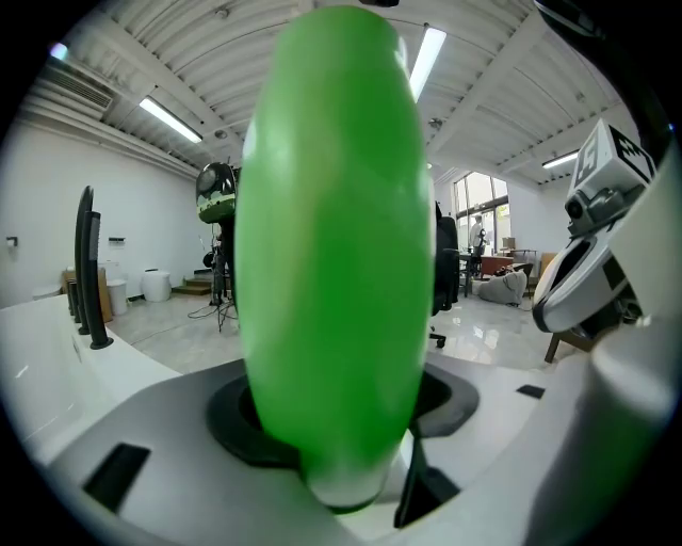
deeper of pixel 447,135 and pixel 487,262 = pixel 487,262
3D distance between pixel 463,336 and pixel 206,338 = 2.26 m
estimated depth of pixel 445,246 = 1.02 m
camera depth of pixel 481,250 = 3.37 m
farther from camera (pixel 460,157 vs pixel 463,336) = pixel 460,157
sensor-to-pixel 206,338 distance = 1.06 m
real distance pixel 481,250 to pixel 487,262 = 1.09 m
